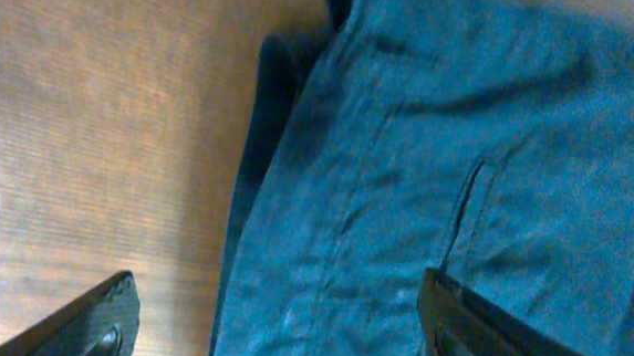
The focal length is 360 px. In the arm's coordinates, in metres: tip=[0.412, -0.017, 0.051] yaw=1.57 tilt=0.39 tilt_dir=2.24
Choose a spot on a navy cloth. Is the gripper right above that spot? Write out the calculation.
Navy cloth: at (438, 155)
Going straight down, the gripper lands at: (233, 210)
Gap right in the image ≈ 0.107 m
Gap up in the image ≈ 0.019 m
Image right, in the arm's axes = (cos(yaw), sin(yaw)) = (cos(1.57), sin(1.57)) = (0.001, 1.000)
Image up, in the arm's axes = (-sin(yaw), cos(yaw)) = (-1.000, 0.001)
Move = gap right · image right + gap up · image up = 0.107 · (0.001, 1.000) + 0.019 · (-1.000, 0.001) = (-0.019, 0.107) m
New position = tip + move = (0.412, -0.017) + (-0.019, 0.107) = (0.393, 0.090) m
Distance to move = √((-0.019)² + 0.107²) = 0.109 m
Lined up (within 0.02 m)? 0.109 ≥ 0.02, so no
